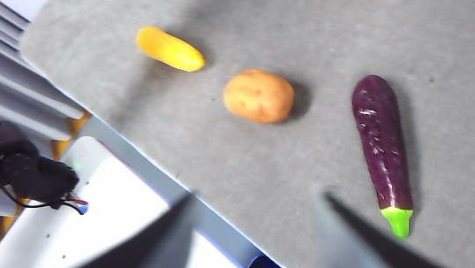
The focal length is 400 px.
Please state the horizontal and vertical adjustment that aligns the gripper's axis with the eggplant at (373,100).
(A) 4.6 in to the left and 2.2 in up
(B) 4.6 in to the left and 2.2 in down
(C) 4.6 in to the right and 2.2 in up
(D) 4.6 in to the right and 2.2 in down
(D)
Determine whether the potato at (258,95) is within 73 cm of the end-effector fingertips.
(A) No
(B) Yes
(B)
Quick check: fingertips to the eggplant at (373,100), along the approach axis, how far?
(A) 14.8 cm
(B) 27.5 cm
(B)
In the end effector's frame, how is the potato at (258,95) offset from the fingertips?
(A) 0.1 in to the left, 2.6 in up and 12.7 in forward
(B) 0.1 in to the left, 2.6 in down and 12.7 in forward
(B)
